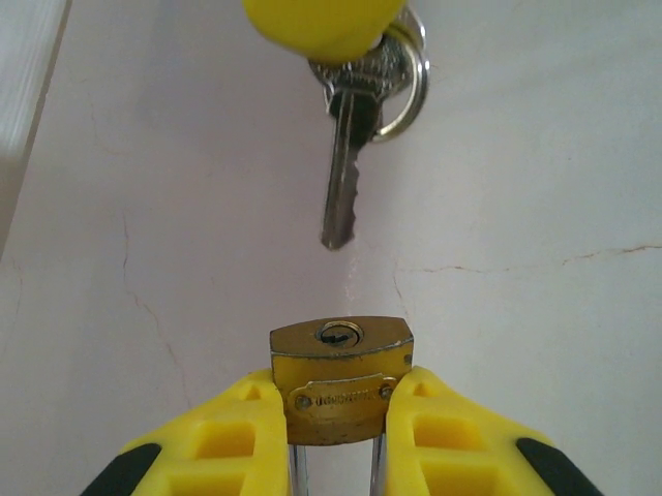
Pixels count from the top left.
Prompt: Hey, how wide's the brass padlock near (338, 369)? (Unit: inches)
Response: Around 1.0 inches

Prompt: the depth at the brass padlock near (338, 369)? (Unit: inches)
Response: Around 3.1 inches

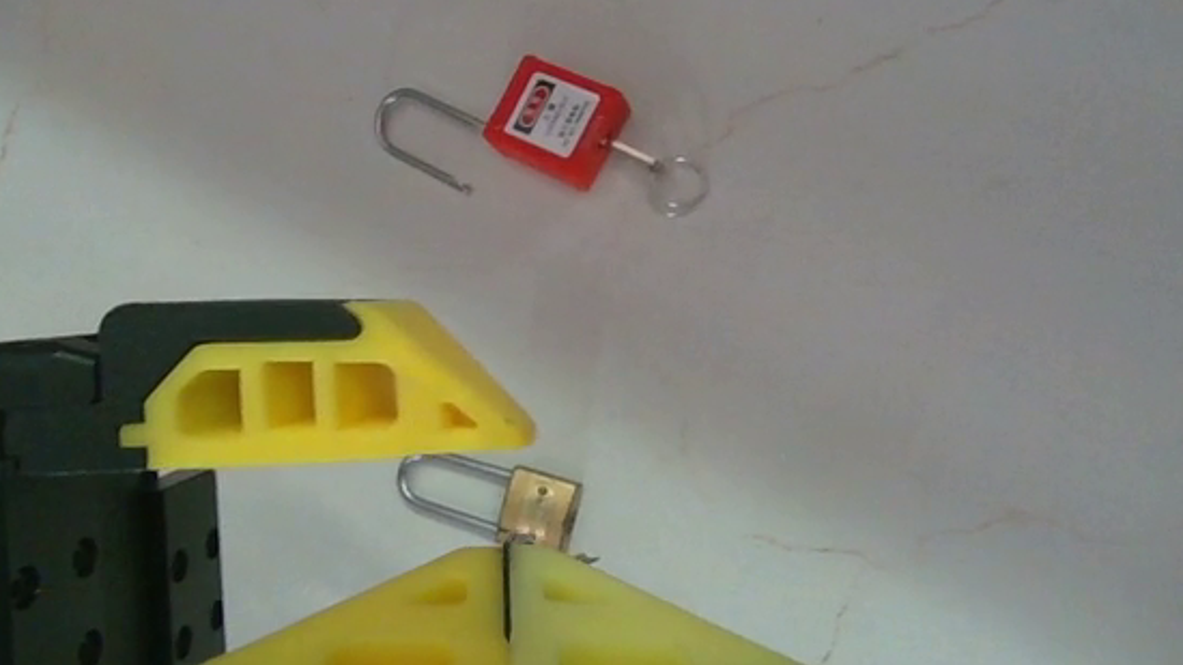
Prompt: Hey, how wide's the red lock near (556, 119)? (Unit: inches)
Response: Around 1.9 inches

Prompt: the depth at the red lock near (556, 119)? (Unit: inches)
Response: Around 12.9 inches

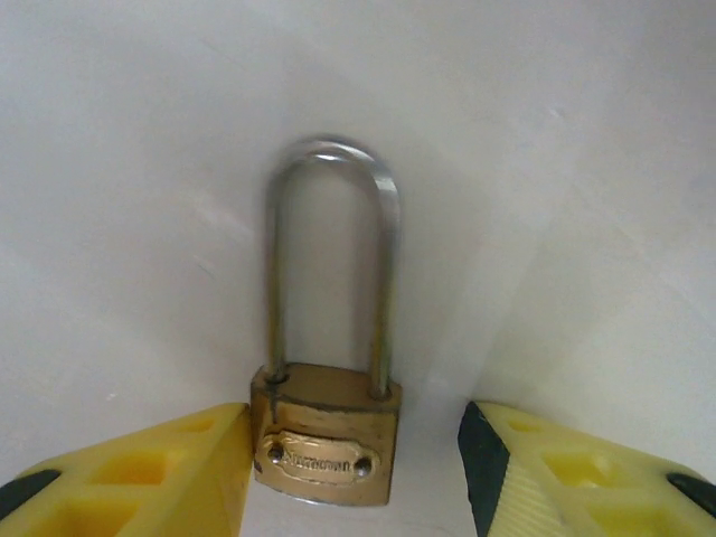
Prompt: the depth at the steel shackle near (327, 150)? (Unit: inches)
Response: Around 3.0 inches

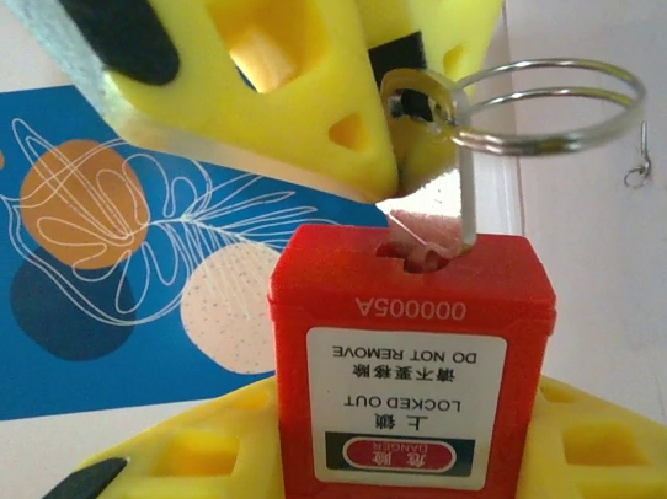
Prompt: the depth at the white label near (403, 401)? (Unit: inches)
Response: Around 2.7 inches

